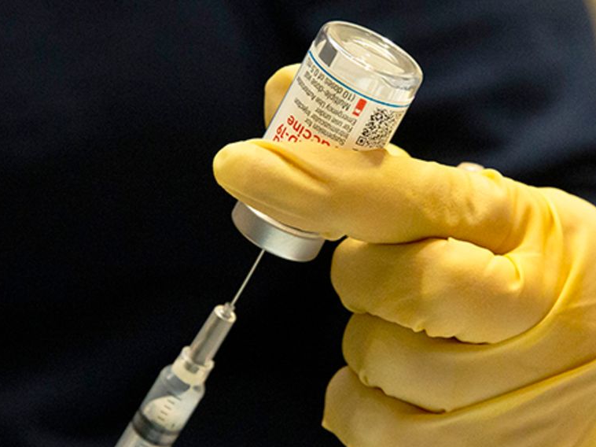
[request] distance from the yellow latex glove at x=460, y=326 to the vaccine vial at x=334, y=114?
[reply] 5.2 cm
[request] Which is nearer in depth, the vaccine vial at x=334, y=114 or the syringe at x=148, y=436?
[reply] The vaccine vial
[request] What's the straight distance from the surface at x=401, y=207 over to the syringe at x=148, y=436?
[reply] 8.1 cm
[request] Say the depth of the surface at x=564, y=167.
[reply] 38.3 cm
[request] Please verify whether the lens is less than 50 cm from the yellow latex glove at x=460, y=326. Return a boolean.
[reply] True
[request] Which one's further back, the surface at x=297, y=156 or the surface at x=245, y=439?
[reply] The surface at x=245, y=439
[request] Give me the range from the camera to the surface at x=401, y=207.
[reply] 28.2 cm
